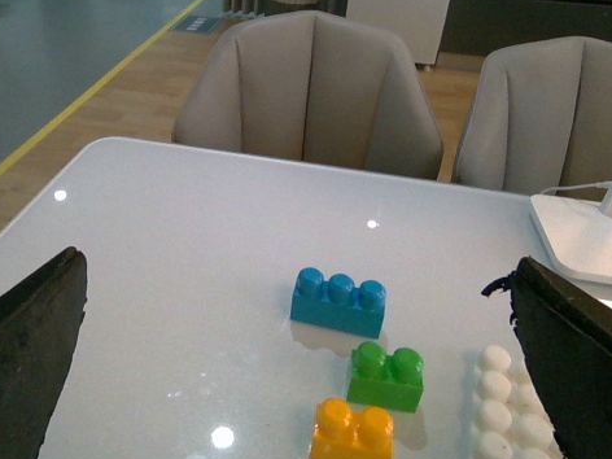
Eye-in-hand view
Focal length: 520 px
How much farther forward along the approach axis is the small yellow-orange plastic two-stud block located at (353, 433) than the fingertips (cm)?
15.8 cm.
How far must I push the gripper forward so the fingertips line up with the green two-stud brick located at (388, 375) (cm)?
21.7 cm.
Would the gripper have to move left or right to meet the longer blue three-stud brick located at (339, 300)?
Right.
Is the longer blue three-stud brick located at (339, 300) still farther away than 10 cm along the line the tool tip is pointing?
Yes.
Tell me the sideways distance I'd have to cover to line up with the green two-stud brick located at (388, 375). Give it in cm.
11.3 cm to the right.
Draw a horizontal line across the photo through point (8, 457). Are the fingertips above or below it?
Above.
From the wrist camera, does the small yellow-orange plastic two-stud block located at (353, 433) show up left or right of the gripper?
Right.
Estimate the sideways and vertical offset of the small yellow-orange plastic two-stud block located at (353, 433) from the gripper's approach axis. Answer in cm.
7.2 cm to the right, 30.6 cm down.
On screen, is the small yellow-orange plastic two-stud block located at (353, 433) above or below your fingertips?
Below.
